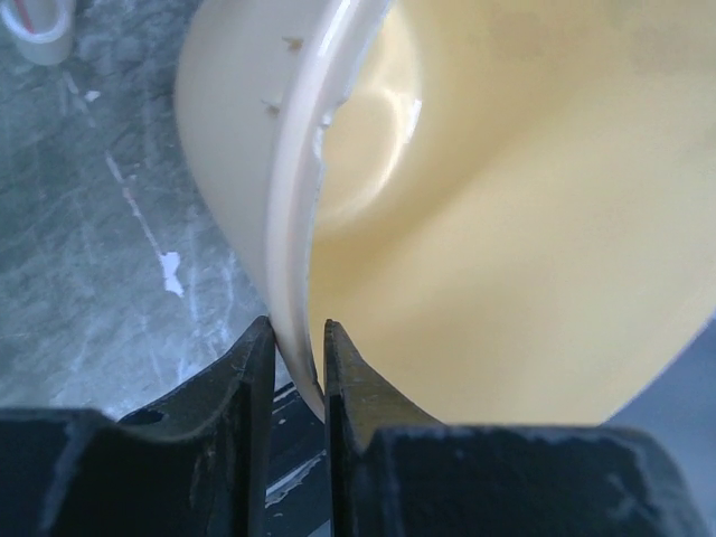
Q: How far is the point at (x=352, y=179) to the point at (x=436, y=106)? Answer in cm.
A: approx. 5.8 cm
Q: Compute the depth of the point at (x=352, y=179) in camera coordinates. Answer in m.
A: approx. 0.267 m
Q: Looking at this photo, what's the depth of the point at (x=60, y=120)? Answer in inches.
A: approx. 12.2 in
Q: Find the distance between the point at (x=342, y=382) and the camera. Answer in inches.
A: approx. 3.7 in
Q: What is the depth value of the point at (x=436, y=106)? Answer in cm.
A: approx. 26.0 cm
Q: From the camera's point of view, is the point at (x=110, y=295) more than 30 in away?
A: no
